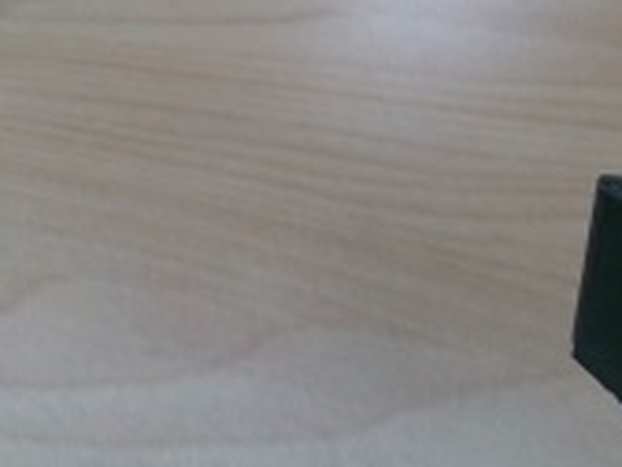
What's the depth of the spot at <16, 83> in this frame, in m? 0.202 meters
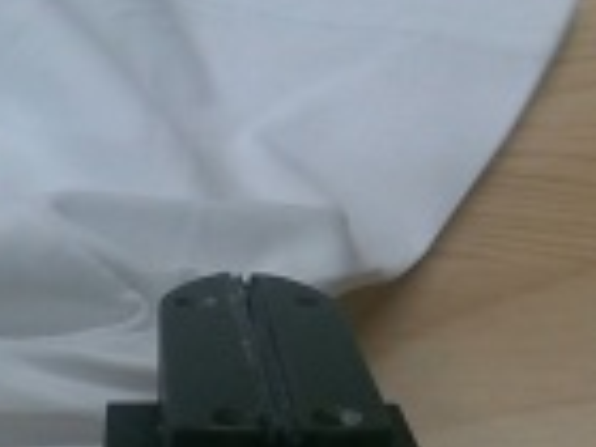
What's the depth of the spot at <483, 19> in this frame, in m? 0.192 meters
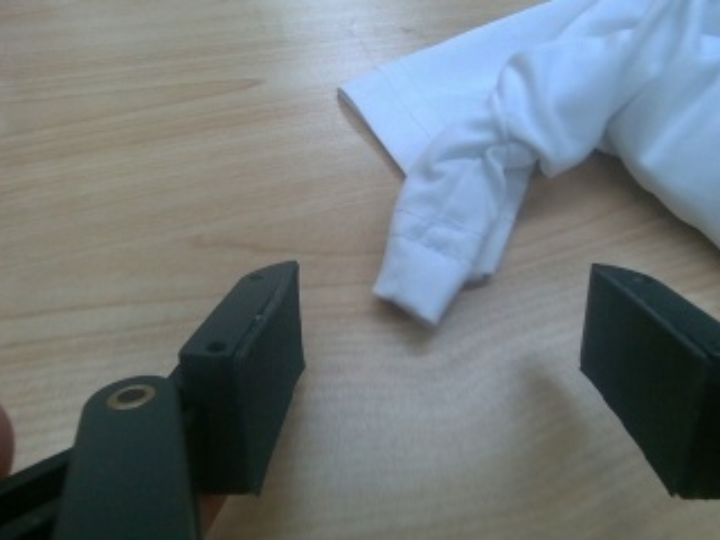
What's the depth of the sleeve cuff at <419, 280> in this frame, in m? 0.101 meters
